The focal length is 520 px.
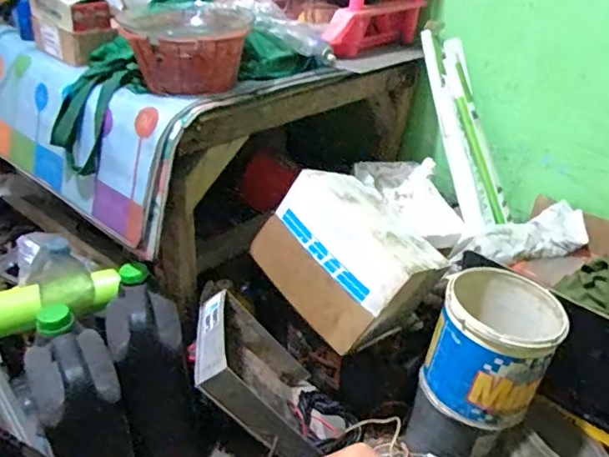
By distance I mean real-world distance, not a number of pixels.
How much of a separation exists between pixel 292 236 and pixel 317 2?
486 millimetres

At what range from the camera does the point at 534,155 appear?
1171mm

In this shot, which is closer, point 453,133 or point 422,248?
point 422,248

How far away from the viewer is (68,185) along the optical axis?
93.3cm

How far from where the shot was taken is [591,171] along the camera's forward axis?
110.2 centimetres

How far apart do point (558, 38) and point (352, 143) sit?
19.40 inches

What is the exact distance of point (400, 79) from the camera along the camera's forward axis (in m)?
1.191

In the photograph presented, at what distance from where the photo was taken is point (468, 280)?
933 millimetres

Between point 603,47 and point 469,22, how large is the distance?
0.275 m

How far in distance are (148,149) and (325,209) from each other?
0.303 metres

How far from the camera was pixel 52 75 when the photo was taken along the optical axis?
97.3cm

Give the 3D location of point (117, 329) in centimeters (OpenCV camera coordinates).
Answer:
(-29.5, 16.0, 81.3)

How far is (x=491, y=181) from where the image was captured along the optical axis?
112.5 cm

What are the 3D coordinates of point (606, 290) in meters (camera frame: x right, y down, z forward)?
(0.513, 0.105, 0.874)

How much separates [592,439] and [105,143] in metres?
0.960

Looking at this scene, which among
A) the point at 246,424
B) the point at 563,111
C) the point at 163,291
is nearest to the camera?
the point at 246,424

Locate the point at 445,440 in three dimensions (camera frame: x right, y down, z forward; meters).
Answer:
(0.245, 0.369, 0.897)

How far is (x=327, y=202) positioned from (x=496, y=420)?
441 mm

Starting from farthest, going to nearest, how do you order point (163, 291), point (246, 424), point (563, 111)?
point (563, 111), point (163, 291), point (246, 424)

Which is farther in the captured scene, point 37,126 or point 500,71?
point 500,71

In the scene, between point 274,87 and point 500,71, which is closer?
point 274,87

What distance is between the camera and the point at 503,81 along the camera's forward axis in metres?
1.145

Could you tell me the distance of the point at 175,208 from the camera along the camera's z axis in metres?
0.849
